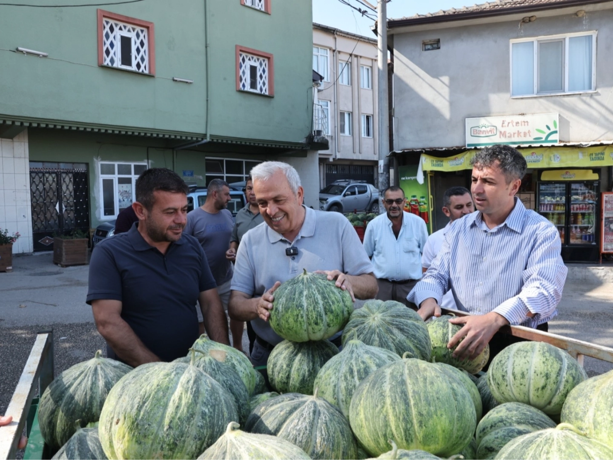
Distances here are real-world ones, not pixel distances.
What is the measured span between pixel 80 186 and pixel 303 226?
14856mm

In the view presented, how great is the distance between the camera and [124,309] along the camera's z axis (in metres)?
2.96

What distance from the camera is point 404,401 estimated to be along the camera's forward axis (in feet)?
4.86

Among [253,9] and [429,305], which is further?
[253,9]

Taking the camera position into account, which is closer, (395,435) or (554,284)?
(395,435)

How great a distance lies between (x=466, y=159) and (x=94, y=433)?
41.4ft

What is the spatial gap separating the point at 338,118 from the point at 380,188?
19.5 meters

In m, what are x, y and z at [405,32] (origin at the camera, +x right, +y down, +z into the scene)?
(2.78, -5.54, 14.09)

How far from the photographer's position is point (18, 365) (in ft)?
19.5

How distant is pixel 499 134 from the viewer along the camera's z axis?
44.3 ft

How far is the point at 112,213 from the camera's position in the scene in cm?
1669

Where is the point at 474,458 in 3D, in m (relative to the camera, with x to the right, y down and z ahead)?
(0.56, 0.76, 1.69)

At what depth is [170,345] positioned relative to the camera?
299 centimetres

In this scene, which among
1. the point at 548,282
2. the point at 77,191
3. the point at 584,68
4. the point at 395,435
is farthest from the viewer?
the point at 77,191

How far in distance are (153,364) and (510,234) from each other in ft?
7.32

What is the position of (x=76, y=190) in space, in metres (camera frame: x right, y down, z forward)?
(-7.30, -1.27, 15.86)

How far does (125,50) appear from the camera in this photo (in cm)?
1528

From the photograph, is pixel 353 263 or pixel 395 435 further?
pixel 353 263

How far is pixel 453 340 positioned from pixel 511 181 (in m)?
1.12

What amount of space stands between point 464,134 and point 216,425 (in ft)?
44.7

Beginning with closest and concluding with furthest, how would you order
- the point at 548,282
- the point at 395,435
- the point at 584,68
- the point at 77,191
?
1. the point at 395,435
2. the point at 548,282
3. the point at 584,68
4. the point at 77,191

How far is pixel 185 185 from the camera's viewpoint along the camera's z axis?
10.4 ft

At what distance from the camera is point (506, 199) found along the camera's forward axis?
2958 mm
